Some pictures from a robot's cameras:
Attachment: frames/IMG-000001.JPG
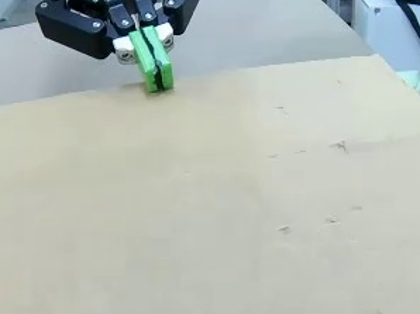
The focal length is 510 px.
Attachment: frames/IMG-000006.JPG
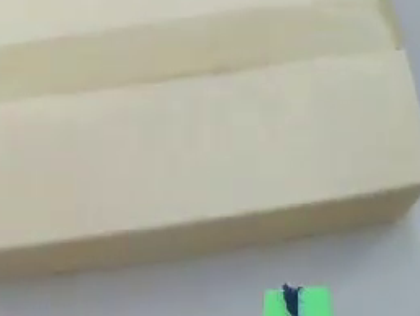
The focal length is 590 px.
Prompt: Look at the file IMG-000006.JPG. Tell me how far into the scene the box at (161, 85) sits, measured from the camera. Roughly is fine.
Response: The distance from the camera to the box at (161, 85) is 391 millimeters.

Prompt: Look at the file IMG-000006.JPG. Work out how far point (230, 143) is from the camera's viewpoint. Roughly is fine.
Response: Seen from the camera, point (230, 143) lies at a depth of 373 millimeters.

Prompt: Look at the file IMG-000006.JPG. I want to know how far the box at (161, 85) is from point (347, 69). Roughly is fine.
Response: The box at (161, 85) and point (347, 69) sit about 125 millimeters from each other.

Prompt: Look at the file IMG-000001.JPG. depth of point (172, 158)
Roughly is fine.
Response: Relative to the camera, point (172, 158) sits at a depth of 259 millimeters.

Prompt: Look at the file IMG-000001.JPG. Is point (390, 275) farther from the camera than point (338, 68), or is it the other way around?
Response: Of point (390, 275) and point (338, 68), the more distant from the viewpoint is point (338, 68).

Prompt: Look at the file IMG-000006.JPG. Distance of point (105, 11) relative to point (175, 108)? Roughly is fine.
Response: Going straight from point (175, 108) to point (105, 11) covers 96 millimeters.

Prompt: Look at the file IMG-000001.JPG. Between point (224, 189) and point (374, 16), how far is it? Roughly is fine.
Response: Going straight from point (374, 16) to point (224, 189) covers 1835 millimeters.

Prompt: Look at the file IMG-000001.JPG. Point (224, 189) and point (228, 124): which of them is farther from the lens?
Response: Comparing point (228, 124) and point (224, 189), the more distant object is point (228, 124).

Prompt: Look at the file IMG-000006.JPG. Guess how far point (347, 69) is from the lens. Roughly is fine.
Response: The distance between the lens and point (347, 69) is 383 millimeters.

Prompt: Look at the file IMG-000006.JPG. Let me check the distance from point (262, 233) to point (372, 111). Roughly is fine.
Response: Point (372, 111) lies at a distance from point (262, 233) of about 116 millimeters.

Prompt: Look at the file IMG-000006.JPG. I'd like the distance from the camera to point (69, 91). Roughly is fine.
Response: The distance from the camera to point (69, 91) comes out to 395 millimeters.

